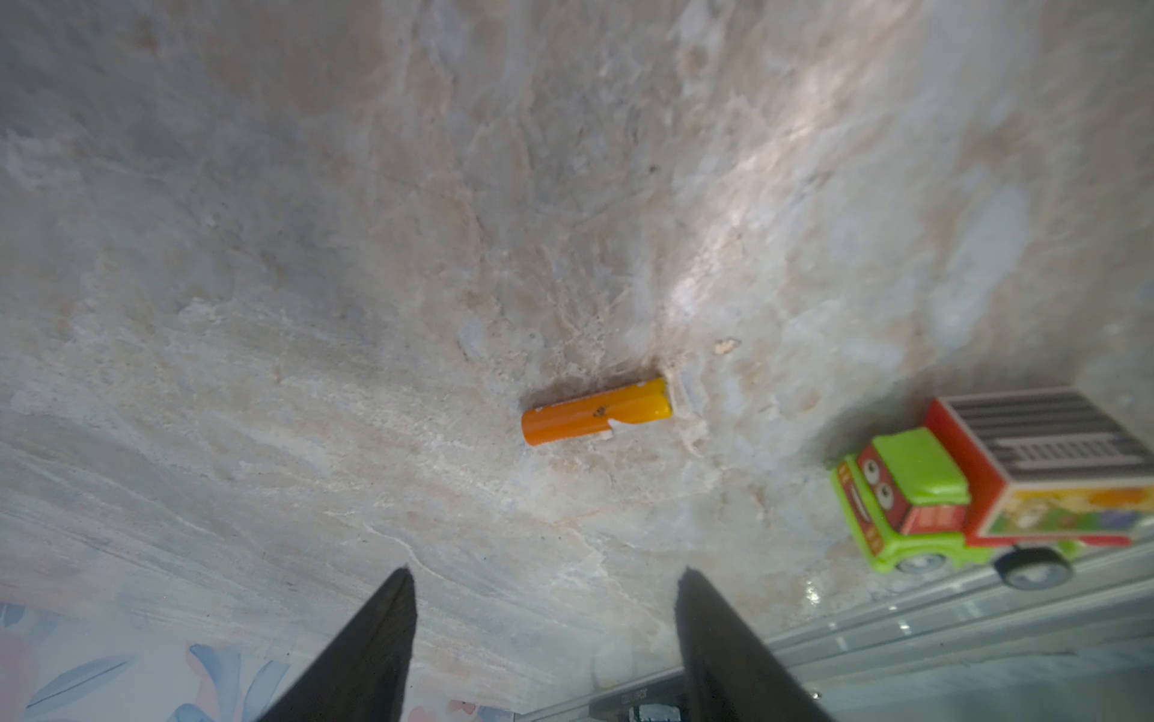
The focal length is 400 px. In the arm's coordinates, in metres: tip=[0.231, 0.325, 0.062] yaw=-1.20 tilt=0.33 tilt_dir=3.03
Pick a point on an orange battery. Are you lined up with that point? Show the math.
Orange battery: at (635, 404)
Spot straight below the gripper: (563, 445)
Offset right in the picture: about 0.018 m
Offset up in the picture: about 0.019 m
Picture right, in the arm's axes = (cos(yaw), sin(yaw)) = (cos(-1.20), sin(-1.20)) = (0.362, -0.932)
Picture up, in the arm's axes = (-sin(yaw), cos(yaw)) = (0.932, 0.362)
Move = offset right * picture right + offset up * picture up = 0.018 * (0.362, -0.932) + 0.019 * (0.932, 0.362) = (0.024, -0.010) m
Goal = tip + move = (0.231, 0.325) + (0.024, -0.010) = (0.255, 0.315) m
Distance to move = sqrt(0.024^2 + (-0.010)^2) = 0.026 m
Lined up (within 0.02 m)? 0.026 >= 0.02, so no
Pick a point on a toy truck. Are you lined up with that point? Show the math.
Toy truck: at (1019, 477)
Spot straight below the gripper: (563, 445)
Offset right in the picture: about 0.099 m
Offset up in the picture: about 0.026 m (measured parallel to the ground, though from here the point appears below the landing spot)
Picture right, in the arm's axes = (cos(yaw), sin(yaw)) = (cos(-1.20), sin(-1.20)) = (0.362, -0.932)
Picture up, in the arm's axes = (-sin(yaw), cos(yaw)) = (0.932, 0.362)
Move = offset right * picture right + offset up * picture up = 0.099 * (0.362, -0.932) + 0.026 * (0.932, 0.362) = (0.060, -0.083) m
Goal = tip + move = (0.231, 0.325) + (0.060, -0.083) = (0.291, 0.242) m
Distance to move = sqrt(0.060^2 + (-0.083)^2) = 0.102 m
Lined up (within 0.02 m)? 0.102 >= 0.02, so no
